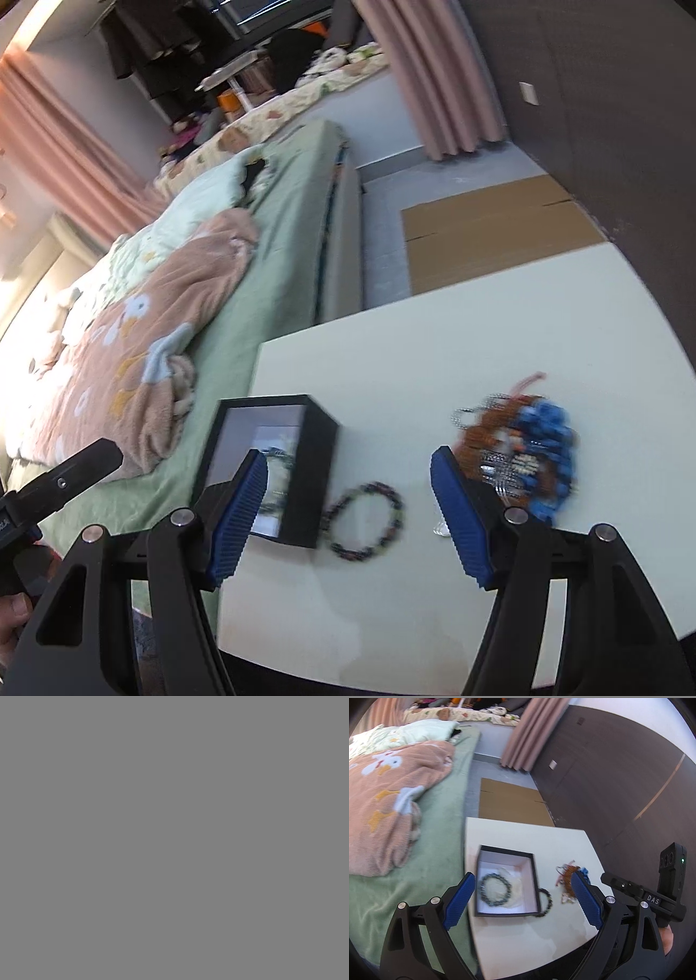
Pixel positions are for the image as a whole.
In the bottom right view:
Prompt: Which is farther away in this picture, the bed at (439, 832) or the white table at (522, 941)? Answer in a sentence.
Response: Comparing the bed at (439, 832) with the white table at (522, 941), the object at greater depth is the bed.

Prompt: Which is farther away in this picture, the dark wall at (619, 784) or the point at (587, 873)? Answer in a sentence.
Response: Comparing the dark wall at (619, 784) with the point at (587, 873), the object at greater depth is the dark wall at (619, 784).

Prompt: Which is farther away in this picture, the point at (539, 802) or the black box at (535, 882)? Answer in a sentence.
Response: Comparing the point at (539, 802) with the black box at (535, 882), the object at greater depth is the point at (539, 802).

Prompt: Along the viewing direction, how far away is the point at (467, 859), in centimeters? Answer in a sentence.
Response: Along the camera's viewing axis, the point at (467, 859) is 25.6 cm out.

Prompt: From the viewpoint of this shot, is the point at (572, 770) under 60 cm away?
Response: no

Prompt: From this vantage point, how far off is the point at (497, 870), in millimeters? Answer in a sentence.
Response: In camera coordinates, the point at (497, 870) has a depth of 268 mm.

